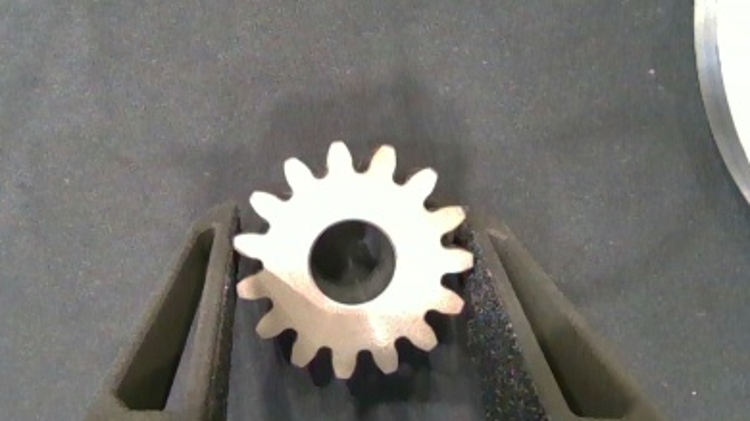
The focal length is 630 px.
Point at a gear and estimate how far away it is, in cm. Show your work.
Pixel: (356, 258)
Edges: (349, 152), (358, 351)
Apparent span = √((358 - 349)² + (351 - 152)²) = 199 px
Real span ≈ 3.7 cm
Depth = focal length × real span / apparent span = 630 × 3.7 / 199 = 11.7 cm
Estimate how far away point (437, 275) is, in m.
0.116
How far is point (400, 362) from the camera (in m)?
0.136
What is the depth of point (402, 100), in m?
0.128
